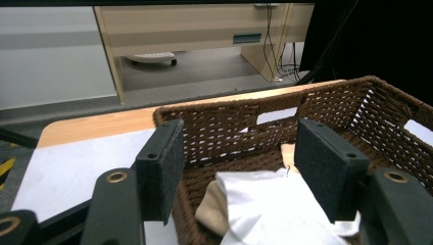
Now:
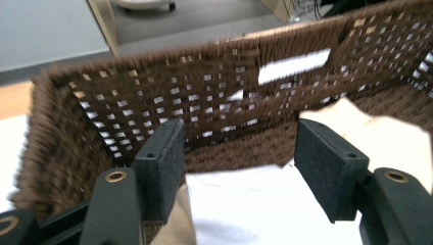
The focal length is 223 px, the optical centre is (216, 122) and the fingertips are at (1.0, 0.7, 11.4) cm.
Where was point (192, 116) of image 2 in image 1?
[218, 141]
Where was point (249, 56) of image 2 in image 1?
[253, 108]
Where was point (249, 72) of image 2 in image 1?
[252, 117]
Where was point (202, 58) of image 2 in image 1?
[229, 108]
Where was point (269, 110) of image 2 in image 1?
[262, 141]
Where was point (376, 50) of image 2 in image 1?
[323, 109]
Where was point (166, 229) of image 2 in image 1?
[204, 207]
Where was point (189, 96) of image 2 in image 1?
[219, 128]
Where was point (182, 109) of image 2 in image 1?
[213, 136]
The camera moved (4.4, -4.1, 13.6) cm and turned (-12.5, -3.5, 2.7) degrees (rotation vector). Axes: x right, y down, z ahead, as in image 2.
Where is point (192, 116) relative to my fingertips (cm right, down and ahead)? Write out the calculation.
Same point in image 1: (218, 141)
Lens distortion: small
Corrected for the turn = (218, 141) rotated by (12.5, 3.5, -2.7) degrees = (231, 92)
Shift in x = 231 - 192 = 39 px
Pixels from centre = 231 - 216 = 15 px
Depth = (focal length * move right - pixels from centre * move ahead) / shift = (223 * 4.4 - 15 * 13.6) / 39 = (981.2 - 204) / 39 = 777.2 / 39 = 19.9 cm
Right of the camera = (x - centre x) * depth / focal length = (192 - 216) * 19.9 / 223 = -2.1 cm
Down from the camera = (y - centre y) * depth / focal length = (116 - 122) * 19.9 / 223 = -0.5 cm
Offset = (right, down, depth) - fingertips = (-2.1, -0.5, 19.9) - (1.0, 0.7, 11.4) = (-3.1, -1.2, 8.5) cm
Between the fingers? no
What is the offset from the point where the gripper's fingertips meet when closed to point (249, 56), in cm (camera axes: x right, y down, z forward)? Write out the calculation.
Same point in image 1: (253, 108)
Lens distortion: small, but the parallax is too slight for a reliable depth
Depth by eye ≈ 17.7 cm
Right of the camera = (x - centre x) * depth / focal length = (249 - 216) * 17.7 / 223 = 2.6 cm
Down from the camera = (y - centre y) * depth / focal length = (56 - 122) * 17.7 / 223 = -5.2 cm
Offset = (right, down, depth) - fingertips = (2.6, -5.2, 17.7) - (1.0, 0.7, 11.4) = (1.6, -5.9, 6.3) cm
Between the fingers? no
